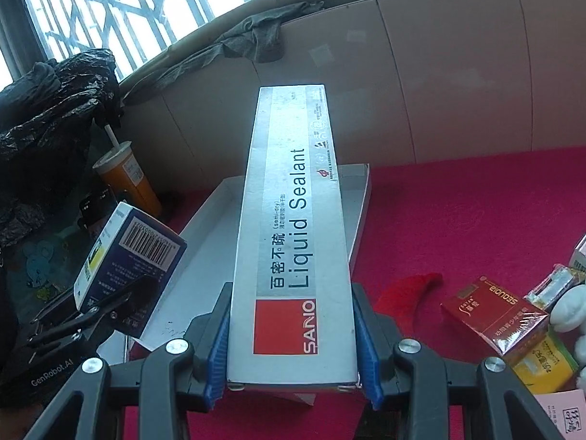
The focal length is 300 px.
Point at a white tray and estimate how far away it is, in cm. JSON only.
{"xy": [206, 265], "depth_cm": 39.7}
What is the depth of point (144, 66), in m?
0.463
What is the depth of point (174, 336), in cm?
31.3
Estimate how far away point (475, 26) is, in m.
0.267
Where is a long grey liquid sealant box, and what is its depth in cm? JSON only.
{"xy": [292, 326], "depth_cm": 9.4}
